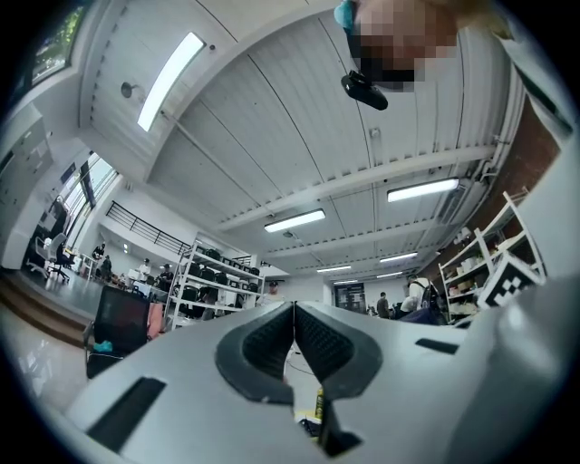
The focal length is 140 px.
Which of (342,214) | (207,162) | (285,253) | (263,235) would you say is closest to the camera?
(207,162)

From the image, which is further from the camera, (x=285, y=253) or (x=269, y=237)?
(x=285, y=253)

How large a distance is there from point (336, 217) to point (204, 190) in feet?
8.838

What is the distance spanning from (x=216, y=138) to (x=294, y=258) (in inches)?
166.40

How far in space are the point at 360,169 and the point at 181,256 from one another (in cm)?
361.2

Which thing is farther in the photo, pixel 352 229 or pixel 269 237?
pixel 269 237

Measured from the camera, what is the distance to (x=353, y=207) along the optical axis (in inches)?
98.20

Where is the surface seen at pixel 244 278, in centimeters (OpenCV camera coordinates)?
(-132.1, 125.2, 356.4)

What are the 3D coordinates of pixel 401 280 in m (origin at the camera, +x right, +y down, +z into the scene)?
(5.325, 2.302, 5.448)

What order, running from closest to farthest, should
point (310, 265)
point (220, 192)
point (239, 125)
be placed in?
1. point (239, 125)
2. point (220, 192)
3. point (310, 265)

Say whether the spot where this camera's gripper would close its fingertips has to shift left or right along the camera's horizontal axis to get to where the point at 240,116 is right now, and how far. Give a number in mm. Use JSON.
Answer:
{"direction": "left", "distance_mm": 601}

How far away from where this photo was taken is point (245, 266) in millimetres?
3257

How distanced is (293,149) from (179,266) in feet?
9.473

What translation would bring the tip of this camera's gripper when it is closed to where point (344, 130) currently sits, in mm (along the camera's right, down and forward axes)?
(620, -1278, 1233)

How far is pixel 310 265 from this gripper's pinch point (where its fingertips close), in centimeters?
550.6

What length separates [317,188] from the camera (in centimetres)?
207.9

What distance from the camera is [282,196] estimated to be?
236.3 cm

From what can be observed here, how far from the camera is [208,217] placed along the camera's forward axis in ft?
9.756

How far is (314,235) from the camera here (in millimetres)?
3488

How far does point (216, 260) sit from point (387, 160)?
3405 mm

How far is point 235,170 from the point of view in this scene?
1908mm

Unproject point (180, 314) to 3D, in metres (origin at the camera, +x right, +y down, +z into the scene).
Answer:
(-2.883, 2.093, 2.652)

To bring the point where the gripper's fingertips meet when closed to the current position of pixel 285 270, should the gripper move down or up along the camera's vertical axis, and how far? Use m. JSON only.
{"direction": "down", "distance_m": 1.482}

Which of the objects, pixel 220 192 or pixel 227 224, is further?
pixel 227 224

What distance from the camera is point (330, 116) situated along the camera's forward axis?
1220mm

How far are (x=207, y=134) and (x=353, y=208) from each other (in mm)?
2706

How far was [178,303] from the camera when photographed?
163.3 cm
